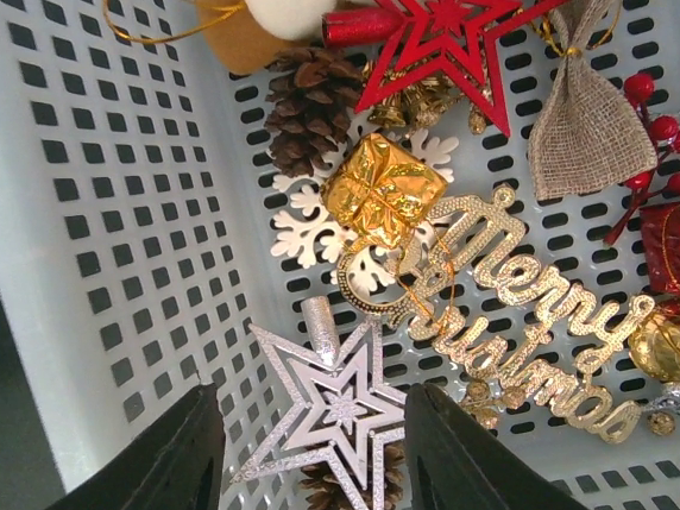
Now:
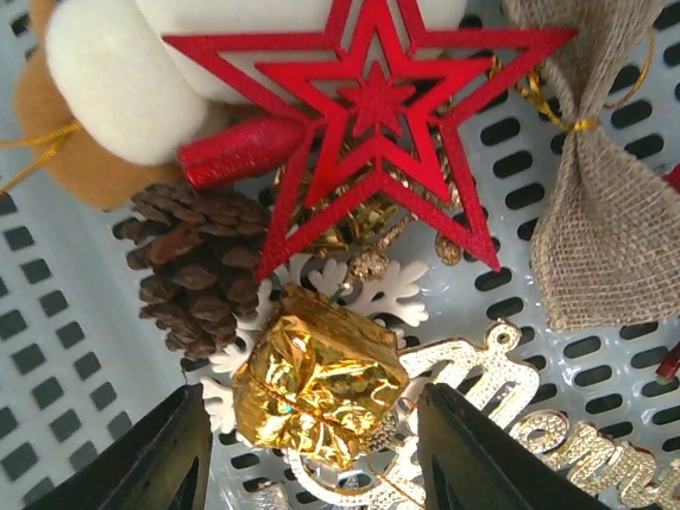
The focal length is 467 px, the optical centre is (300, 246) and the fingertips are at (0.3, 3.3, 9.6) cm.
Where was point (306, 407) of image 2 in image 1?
[377, 195]
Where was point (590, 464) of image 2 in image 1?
[553, 297]
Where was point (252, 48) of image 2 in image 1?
out of view
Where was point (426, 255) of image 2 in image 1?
[459, 133]
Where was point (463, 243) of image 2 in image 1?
[489, 113]
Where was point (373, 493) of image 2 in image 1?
[396, 308]
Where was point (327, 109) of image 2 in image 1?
[417, 12]
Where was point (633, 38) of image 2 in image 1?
out of view
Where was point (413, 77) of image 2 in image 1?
[472, 3]
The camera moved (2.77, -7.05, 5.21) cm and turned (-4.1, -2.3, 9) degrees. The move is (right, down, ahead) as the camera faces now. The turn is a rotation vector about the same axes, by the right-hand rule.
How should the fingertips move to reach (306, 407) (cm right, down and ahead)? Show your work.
In image 1: (377, 195)
Lens distortion: small
Without the rotation = (377, 195) rotated by (4.1, 2.3, -9) degrees = (386, 147)
Parallax in y = 147 - 407 = -260 px
Pixels from centre = 147 - 246 = -99 px
Depth = (focal length * move down - pixels from centre * move ahead) / parallax = (467 * (-7.05) - (-99) * 5.21) / (-260) = (-3292.35 - (-515.79)) / (-260) = -2776.56 / (-260) = 10.7 cm
Right of the camera = (x - centre x) * depth / focal length = (306 - 300) * 10.7 / 467 = 0.1 cm
Down from the camera = (y - centre y) * depth / focal length = (407 - 246) * 10.7 / 467 = 3.7 cm
From the fingertips = (right, down, depth) - fingertips = (0.1, 3.7, 10.7) - (0.3, 3.3, 9.6) = (-0.2, 0.4, 1.1) cm
If I closed now, would that point be between the fingertips? maybe
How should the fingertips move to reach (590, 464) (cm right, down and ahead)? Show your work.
In image 1: (553, 297)
Lens distortion: small
Without the rotation = (553, 297) rotated by (4.1, 2.3, -9) degrees = (580, 222)
Parallax in y = 222 - 464 = -242 px
Pixels from centre = 222 - 246 = -24 px
Depth = (focal length * move down - pixels from centre * move ahead) / parallax = (467 * (-7.05) - (-24) * 5.21) / (-242) = (-3292.35 - (-125.04)) / (-242) = -3167.31 / (-242) = 13.1 cm
Right of the camera ~ 8.3 cm
Down from the camera ~ 6.2 cm
From the fingertips = (right, down, depth) - fingertips = (8.3, 6.2, 13.1) - (0.3, 3.3, 9.6) = (8.0, 2.9, 3.5) cm
If I closed now, would that point be between the fingertips? no
